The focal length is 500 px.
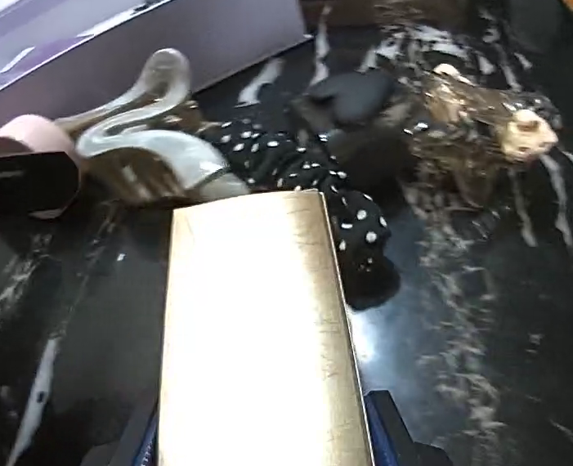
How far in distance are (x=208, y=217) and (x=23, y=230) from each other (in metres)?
0.144

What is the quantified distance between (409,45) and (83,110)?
0.185 metres

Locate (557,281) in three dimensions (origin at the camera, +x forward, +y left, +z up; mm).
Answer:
(149, -90, -15)

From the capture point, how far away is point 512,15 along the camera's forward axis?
283 mm

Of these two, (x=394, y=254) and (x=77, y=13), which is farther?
(x=77, y=13)

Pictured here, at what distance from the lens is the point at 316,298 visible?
11.2 cm

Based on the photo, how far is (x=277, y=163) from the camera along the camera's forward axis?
0.170 metres

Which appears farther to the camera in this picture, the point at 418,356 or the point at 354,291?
the point at 354,291

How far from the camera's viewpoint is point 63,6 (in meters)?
0.391

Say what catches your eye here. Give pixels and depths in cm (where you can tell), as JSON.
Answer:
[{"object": "polka-dot scrunchie", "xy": [318, 177]}, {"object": "gold box", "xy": [266, 389], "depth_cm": 9.9}]

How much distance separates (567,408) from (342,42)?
0.780 feet

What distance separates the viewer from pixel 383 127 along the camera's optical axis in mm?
175

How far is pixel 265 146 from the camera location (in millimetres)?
176

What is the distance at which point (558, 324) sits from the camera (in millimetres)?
138

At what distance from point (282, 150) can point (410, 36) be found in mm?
161

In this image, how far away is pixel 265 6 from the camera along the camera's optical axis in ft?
0.885

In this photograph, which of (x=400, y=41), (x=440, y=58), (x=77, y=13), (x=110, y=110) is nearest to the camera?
(x=110, y=110)

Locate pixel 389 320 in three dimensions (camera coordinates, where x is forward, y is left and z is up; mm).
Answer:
(153, -32, -27)
